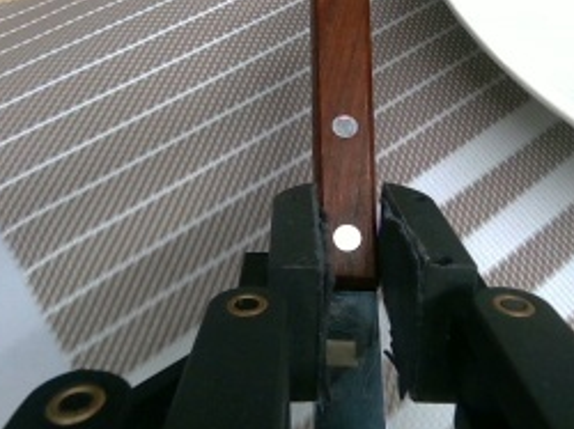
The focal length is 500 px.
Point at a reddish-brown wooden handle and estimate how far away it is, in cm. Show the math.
Position in the image: (343, 159)
Opposite edges: (316, 118), (373, 116)
Apparent size = sqrt((373 - 316)**2 + (118 - 116)**2) = 57 px
Real size ~ 1.2 cm
Depth = focal length * real size / apparent size = 500 * 1.2 / 57 = 10.5 cm
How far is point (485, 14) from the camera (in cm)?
13.3
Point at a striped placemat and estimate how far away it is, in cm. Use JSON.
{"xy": [120, 83], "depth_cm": 15.5}
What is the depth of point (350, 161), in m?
0.099
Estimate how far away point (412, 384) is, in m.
0.079
